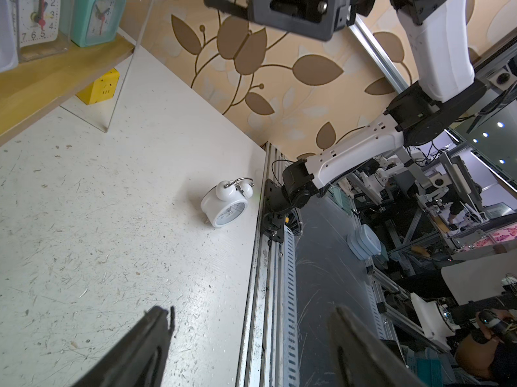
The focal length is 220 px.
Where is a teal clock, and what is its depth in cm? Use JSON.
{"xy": [96, 14], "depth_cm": 22.8}
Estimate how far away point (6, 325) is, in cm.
21.2
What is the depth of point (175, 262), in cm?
35.3
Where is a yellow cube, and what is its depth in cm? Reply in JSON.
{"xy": [100, 91], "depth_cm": 40.1}
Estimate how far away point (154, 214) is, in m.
0.373
